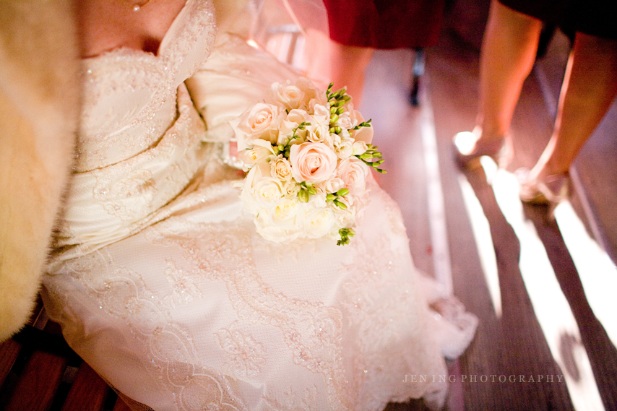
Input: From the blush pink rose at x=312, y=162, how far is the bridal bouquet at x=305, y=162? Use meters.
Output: 0.009 metres.
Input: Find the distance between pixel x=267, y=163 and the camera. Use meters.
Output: 0.512 metres.
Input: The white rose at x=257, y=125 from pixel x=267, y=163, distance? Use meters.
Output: 0.051 metres.
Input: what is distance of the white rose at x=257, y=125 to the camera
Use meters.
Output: 0.501 metres.
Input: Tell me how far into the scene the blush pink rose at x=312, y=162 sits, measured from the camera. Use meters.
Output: 0.471 metres.
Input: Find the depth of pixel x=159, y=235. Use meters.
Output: 0.619 metres.
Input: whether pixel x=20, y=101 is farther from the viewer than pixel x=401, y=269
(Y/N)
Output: N.
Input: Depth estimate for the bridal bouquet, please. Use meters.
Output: 0.474 metres.
